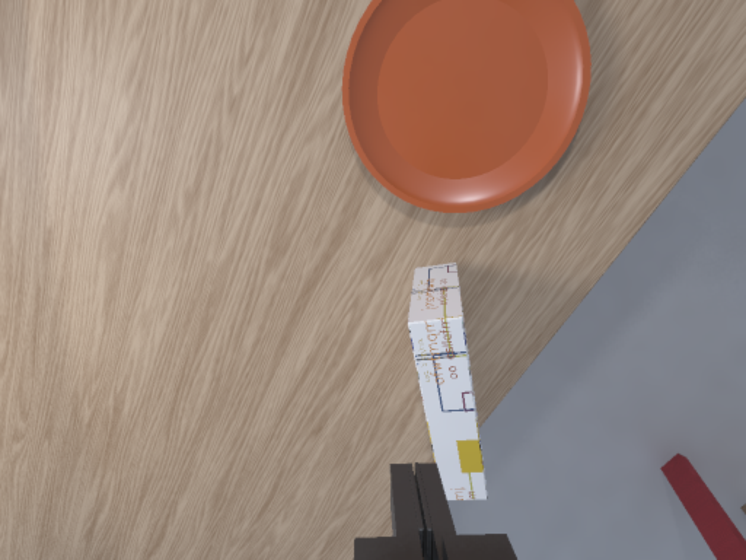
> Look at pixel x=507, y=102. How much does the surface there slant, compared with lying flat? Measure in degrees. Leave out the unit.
0
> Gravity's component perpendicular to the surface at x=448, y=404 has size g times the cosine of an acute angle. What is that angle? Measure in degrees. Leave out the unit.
0
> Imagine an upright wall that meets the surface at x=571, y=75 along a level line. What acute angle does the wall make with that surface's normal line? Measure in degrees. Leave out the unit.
29
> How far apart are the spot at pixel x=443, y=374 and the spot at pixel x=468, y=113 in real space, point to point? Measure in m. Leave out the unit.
0.166
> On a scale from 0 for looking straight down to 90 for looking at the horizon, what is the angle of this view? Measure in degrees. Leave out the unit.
24
